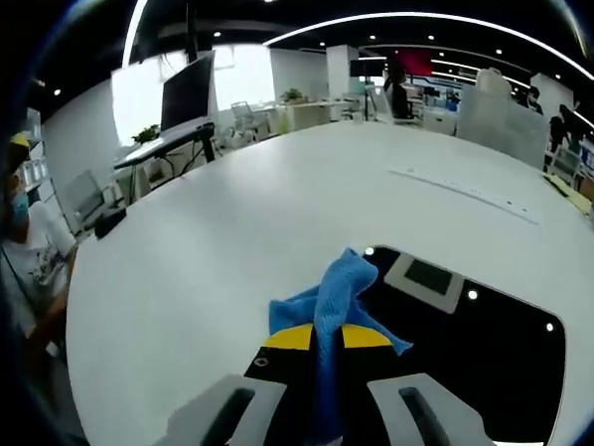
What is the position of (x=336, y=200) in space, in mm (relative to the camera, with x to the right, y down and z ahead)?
(52, -31, 274)

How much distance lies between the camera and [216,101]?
3949 millimetres

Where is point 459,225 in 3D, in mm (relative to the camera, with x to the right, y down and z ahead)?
(192, 1, 196)

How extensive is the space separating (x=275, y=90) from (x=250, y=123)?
1973mm

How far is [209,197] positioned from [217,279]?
0.666ft

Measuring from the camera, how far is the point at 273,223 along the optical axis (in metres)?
0.25

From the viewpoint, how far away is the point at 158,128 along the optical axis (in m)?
2.03

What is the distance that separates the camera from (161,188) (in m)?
0.46

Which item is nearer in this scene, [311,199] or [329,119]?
[311,199]

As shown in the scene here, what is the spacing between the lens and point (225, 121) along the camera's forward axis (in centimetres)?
429.7

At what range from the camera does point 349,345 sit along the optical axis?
7.6 centimetres

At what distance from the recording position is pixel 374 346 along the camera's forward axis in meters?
0.07

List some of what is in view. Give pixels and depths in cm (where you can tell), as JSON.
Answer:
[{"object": "monitor", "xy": [189, 91], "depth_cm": 53.4}, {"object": "mirror", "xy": [482, 342]}, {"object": "blue cleaning cloth", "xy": [335, 285], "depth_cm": 11.3}]

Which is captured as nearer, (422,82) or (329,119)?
(329,119)

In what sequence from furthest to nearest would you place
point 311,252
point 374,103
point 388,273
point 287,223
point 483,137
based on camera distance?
point 374,103 → point 483,137 → point 287,223 → point 311,252 → point 388,273

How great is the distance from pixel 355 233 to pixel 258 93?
5.52 m

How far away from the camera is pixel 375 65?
2.59 meters

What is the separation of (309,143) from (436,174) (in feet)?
1.18
